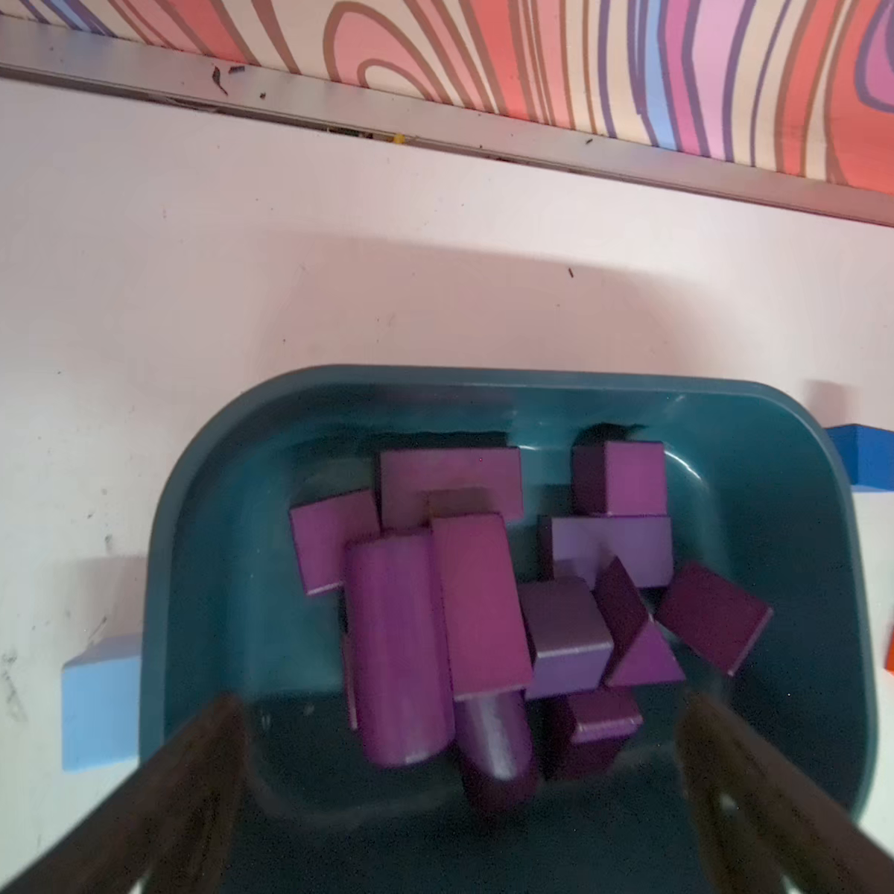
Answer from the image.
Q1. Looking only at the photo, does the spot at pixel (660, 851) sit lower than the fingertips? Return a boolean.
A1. True

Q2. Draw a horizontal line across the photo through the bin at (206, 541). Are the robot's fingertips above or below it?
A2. Below

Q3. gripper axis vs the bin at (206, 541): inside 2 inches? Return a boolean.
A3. False

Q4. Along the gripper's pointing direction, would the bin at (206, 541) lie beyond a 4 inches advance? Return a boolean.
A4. False

